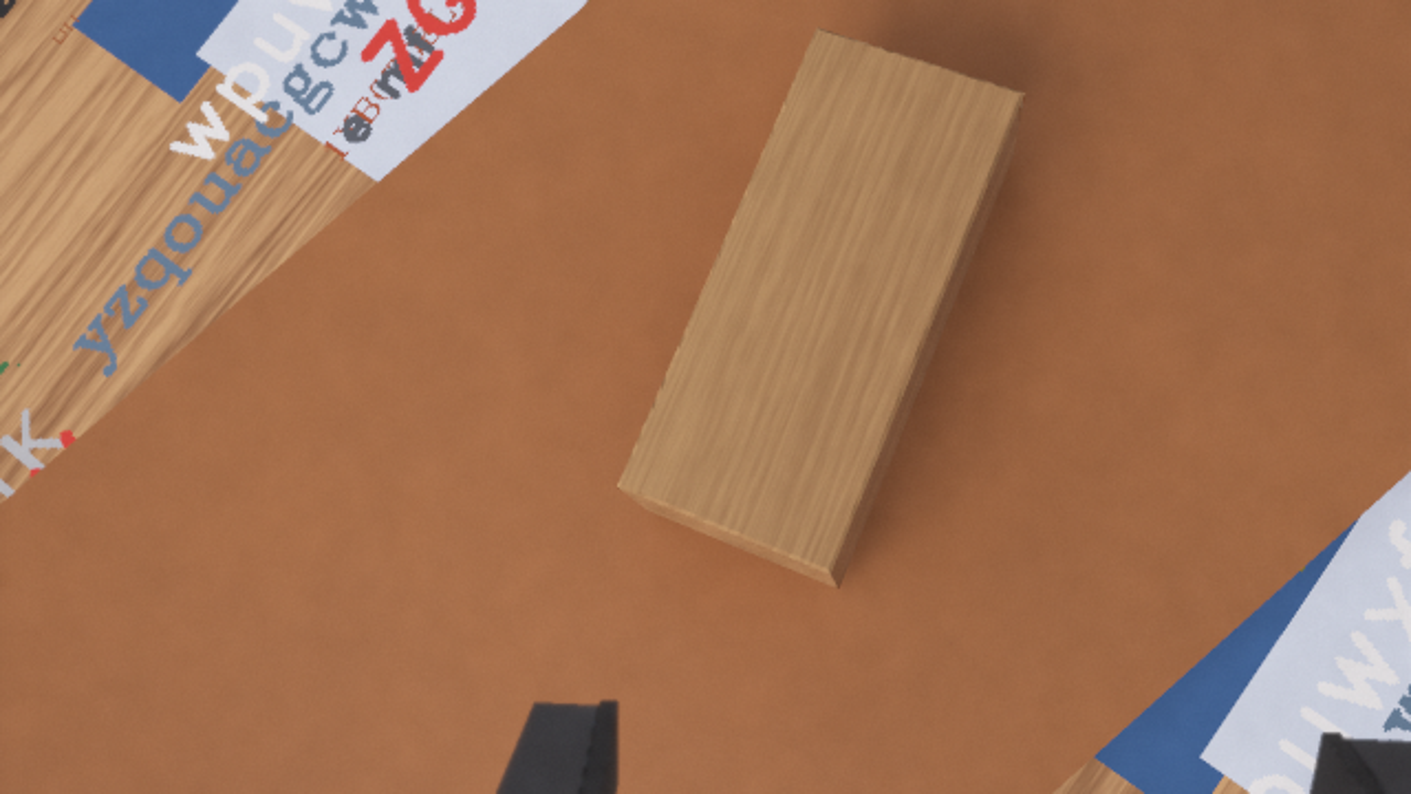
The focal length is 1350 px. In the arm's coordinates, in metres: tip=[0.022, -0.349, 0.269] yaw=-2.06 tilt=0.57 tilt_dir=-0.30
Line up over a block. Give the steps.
Block: pixel (825, 305)
Going straight down, the gripper lands at: (931, 730)
Gap right in the picture ≈ -0.024 m
Gap up in the picture ≈ 0.089 m
Picture right, in the arm's axes = (cos(yaw), sin(yaw)) = (cos(-2.06), sin(-2.06)) = (-0.470, -0.883)
Picture up, in the arm's axes = (-sin(yaw), cos(yaw)) = (0.883, -0.470)
Move = gap right · picture right + gap up · picture up = -0.024 · (-0.470, -0.883) + 0.089 · (0.883, -0.470) = (0.090, -0.021) m
New position = tip + move = (0.022, -0.349) + (0.090, -0.021) = (0.112, -0.370) m
Distance to move = √(0.090² + (-0.021)²) = 0.092 m
Lined up already (within 0.02 m)? 0.092 ≥ 0.02, so no
